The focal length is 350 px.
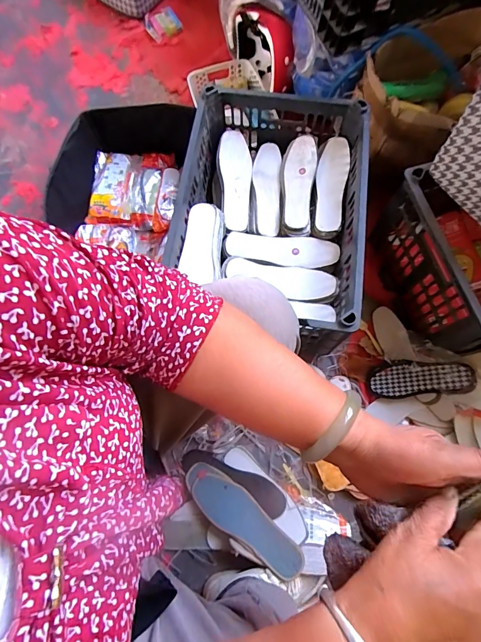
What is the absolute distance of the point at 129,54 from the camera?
46.94 inches

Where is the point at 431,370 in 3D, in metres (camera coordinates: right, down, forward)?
(0.396, 0.102, 0.726)

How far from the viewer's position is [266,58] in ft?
3.28

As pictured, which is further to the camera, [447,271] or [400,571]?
[447,271]

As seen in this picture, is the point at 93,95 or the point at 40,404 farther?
the point at 93,95

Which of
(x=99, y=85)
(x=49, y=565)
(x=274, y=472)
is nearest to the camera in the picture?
(x=49, y=565)

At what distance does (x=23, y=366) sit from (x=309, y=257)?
612mm

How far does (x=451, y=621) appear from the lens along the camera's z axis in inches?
8.63

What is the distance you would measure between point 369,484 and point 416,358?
1.717ft

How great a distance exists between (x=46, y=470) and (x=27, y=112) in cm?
127.9

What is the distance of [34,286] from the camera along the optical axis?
7.97 inches

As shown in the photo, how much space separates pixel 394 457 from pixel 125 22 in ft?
5.14

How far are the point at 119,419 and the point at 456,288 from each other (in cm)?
59.9

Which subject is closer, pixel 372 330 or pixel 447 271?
pixel 447 271

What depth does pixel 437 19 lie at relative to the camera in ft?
2.48

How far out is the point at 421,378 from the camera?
2.434 ft

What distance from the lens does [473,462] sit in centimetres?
26.2

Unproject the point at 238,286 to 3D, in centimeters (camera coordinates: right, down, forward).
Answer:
(-0.2, -3.8, 37.9)

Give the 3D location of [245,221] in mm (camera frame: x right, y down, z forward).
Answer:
(10, -218, 767)

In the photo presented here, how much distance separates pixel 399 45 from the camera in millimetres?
757

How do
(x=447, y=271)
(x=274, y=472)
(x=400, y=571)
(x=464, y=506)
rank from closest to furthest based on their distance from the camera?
1. (x=400, y=571)
2. (x=464, y=506)
3. (x=447, y=271)
4. (x=274, y=472)

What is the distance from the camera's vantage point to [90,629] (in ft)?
0.73

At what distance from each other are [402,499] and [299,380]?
0.13 m
